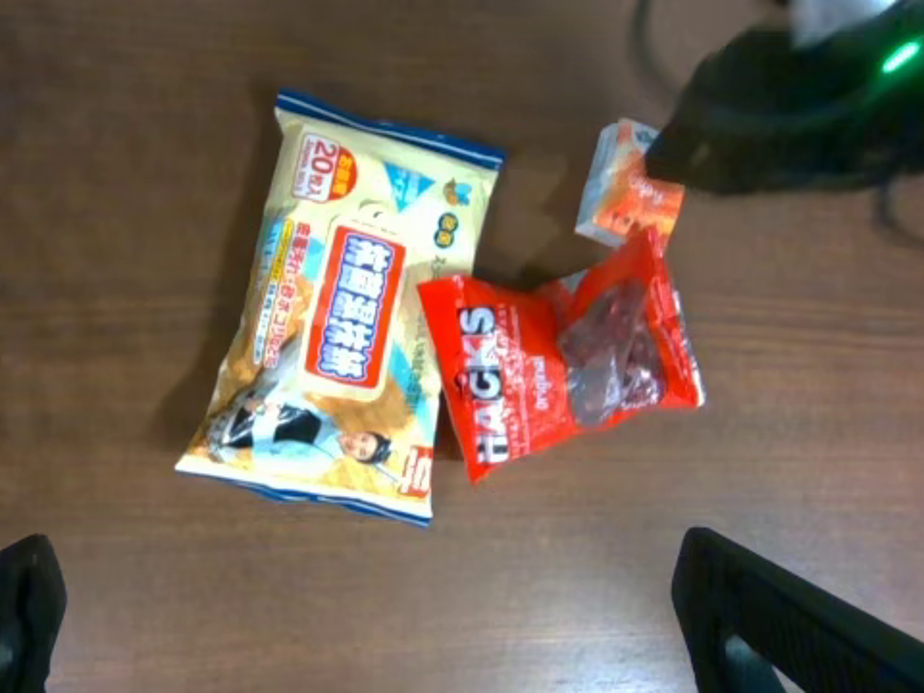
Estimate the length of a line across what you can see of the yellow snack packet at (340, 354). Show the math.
Actual size ≈ 21.7 cm
Opposite edges: (301, 499), (403, 128)
Size in pixels = √((403 - 301)² + (499 - 128)²) = 385 px
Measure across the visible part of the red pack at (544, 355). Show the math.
Actual size ≈ 12.2 cm
Opposite edges: (444, 383), (682, 318)
Size in pixels = √((682 - 444)² + (383 - 318)²) = 247 px
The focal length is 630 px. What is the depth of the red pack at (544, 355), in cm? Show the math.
Distance from the camera = focal length · actual size / size in pixels = 630 · 12.2 / 247 = 31.1 cm
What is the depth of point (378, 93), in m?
0.394
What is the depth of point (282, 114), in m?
0.355
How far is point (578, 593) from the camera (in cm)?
36.4
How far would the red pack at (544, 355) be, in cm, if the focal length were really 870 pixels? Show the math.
Distance from the camera = focal length · actual size / size in pixels = 870 · 12.2 / 247 = 43.0 cm
